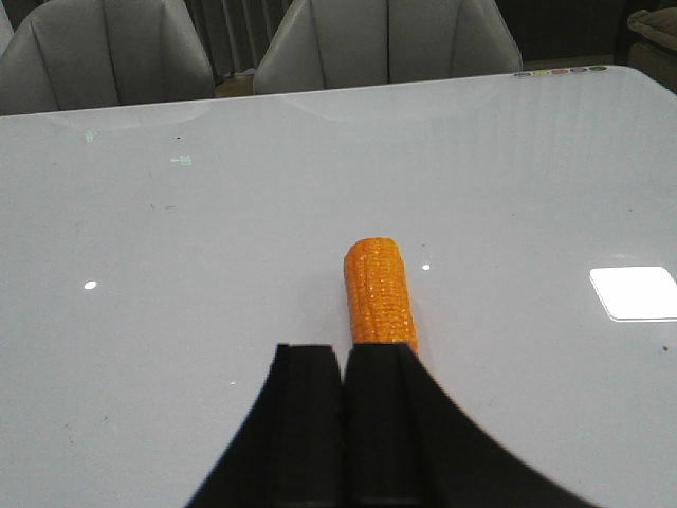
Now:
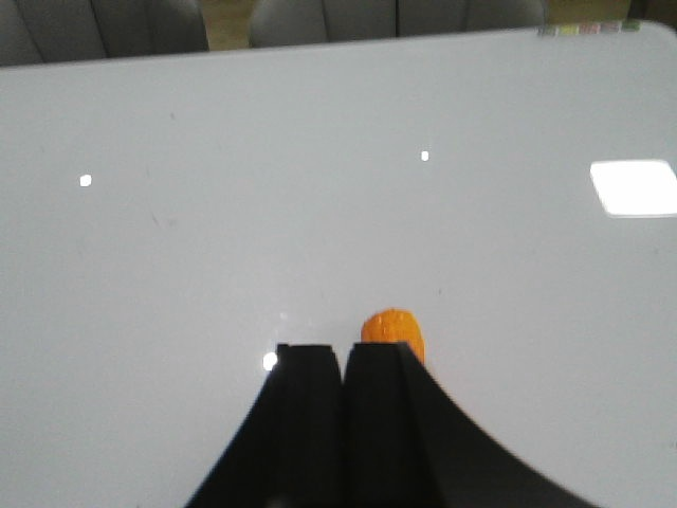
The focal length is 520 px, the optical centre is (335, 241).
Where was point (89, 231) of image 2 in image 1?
[87, 214]
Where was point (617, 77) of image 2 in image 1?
[589, 98]
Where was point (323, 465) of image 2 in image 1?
on the gripper
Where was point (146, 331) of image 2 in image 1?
[132, 280]
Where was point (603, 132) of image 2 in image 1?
[579, 132]
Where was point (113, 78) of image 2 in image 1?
[126, 118]
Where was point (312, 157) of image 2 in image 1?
[305, 158]
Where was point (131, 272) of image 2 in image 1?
[124, 240]
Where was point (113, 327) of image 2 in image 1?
[100, 279]
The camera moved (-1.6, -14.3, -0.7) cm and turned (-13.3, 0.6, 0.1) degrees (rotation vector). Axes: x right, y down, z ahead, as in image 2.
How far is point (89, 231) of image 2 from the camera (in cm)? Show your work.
Match in image 1: (87, 214)
Lens distortion: small
Without the rotation = (87, 214) rotated by (13.3, -0.6, -0.1) degrees = (70, 89)
Parallax in y = 89 − 231 = -142 px
Pixels from centre = 89 − 241 = -152 px
Depth = (focal length × move down − pixels from centre × move ahead) ÷ parallax = (520 × (-14.3) − (-152) × (-0.7)) ÷ (-142) = (-7436 − 106.4) ÷ (-142) = -7542.4 ÷ (-142) = 53.1 cm
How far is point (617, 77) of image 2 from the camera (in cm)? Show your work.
Match in image 1: (589, 98)
Lens distortion: small
Without the rotation = (589, 98) rotated by (13.3, -0.6, -0.1) degrees = (607, -43)
Parallax in y = -43 − 77 = -120 px
Pixels from centre = -43 − 241 = -284 px
Depth = (focal length × move down − pixels from centre × move ahead) ÷ parallax = (520 × (-14.3) − (-284) × (-0.7)) ÷ (-120) = (-7436 − 198.8) ÷ (-120) = -7634.8 ÷ (-120) = 63.6 cm
